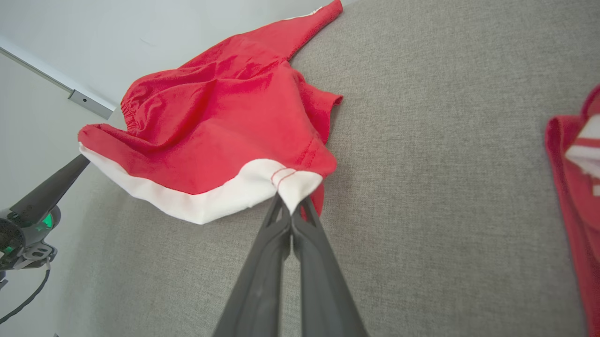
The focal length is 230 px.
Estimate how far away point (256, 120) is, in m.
0.20
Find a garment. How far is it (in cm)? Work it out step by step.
Position in the image: (219, 145)
Edge pixels: (114, 181), (340, 100)
Span in the image = √((340 − 114)² + (181 − 100)²) = 240 px
Physical span ≈ 20.2 cm
Distance = focal length × physical span ÷ span in the image = 230 × 20.2 ÷ 240 = 19.4 cm
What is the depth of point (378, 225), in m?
0.13
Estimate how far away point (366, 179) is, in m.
0.14
